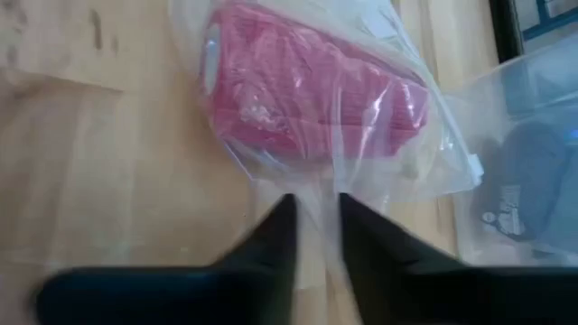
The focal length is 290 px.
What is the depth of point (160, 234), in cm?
10.7
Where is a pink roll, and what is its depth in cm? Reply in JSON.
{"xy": [312, 100], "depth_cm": 10.9}
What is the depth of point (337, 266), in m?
0.152
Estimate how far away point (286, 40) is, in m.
0.107
